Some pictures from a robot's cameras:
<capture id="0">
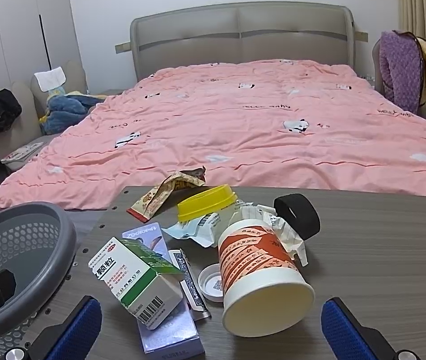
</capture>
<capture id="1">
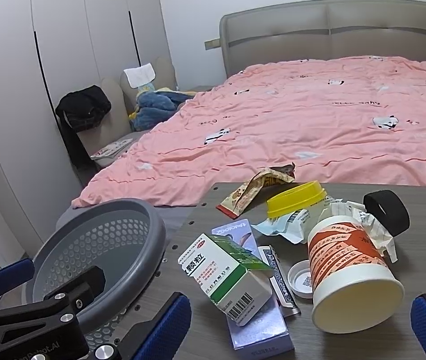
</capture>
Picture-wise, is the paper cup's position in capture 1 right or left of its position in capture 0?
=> Right
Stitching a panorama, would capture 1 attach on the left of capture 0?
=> Yes
